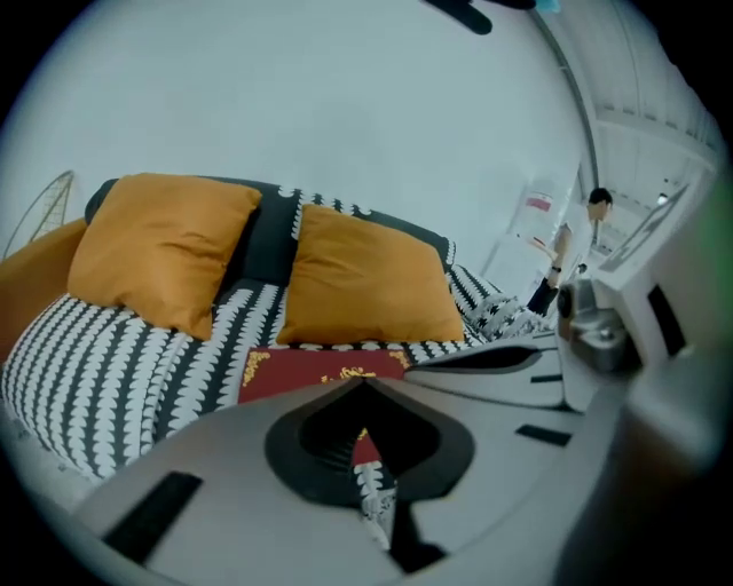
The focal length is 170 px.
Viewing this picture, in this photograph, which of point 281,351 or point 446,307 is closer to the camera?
point 281,351

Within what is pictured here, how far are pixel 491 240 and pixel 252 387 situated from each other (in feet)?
3.837

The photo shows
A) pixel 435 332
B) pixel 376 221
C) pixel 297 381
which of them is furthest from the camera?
pixel 376 221

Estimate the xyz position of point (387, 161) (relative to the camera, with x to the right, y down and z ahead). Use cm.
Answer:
(7.2, -46.6, 52.6)

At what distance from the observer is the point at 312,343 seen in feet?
1.083

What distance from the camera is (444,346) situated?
0.445 m

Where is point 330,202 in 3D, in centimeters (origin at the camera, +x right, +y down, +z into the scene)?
(-12.0, -29.7, 51.9)

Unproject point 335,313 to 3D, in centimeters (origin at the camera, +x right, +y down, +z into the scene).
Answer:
(-6.3, 3.9, 33.0)

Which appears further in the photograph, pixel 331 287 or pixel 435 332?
pixel 435 332

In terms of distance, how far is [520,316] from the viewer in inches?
17.81

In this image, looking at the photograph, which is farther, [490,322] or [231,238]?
[490,322]

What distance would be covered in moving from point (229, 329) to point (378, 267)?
0.349 metres

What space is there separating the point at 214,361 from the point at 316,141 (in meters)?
0.641

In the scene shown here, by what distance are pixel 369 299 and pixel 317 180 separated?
442mm

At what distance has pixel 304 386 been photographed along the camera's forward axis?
20.9 cm

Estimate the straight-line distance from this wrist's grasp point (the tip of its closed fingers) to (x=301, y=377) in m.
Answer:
0.161

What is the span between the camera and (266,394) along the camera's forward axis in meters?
0.180

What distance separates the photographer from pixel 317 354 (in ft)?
0.852

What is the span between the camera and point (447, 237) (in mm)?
750

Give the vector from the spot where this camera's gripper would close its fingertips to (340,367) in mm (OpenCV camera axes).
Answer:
(-49, 62, 141)

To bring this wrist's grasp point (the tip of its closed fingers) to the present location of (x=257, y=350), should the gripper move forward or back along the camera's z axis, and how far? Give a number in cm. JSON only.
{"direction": "forward", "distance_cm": 11.4}

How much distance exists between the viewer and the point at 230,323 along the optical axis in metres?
0.298

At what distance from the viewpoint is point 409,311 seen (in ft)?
1.278

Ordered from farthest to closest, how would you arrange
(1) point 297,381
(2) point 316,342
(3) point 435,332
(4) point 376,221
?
(4) point 376,221 → (3) point 435,332 → (2) point 316,342 → (1) point 297,381

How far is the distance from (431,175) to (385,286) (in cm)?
54.0

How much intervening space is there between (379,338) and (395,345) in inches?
2.10

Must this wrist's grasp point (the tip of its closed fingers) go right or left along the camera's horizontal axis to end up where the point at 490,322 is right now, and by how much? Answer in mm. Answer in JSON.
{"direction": "right", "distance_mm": 422}
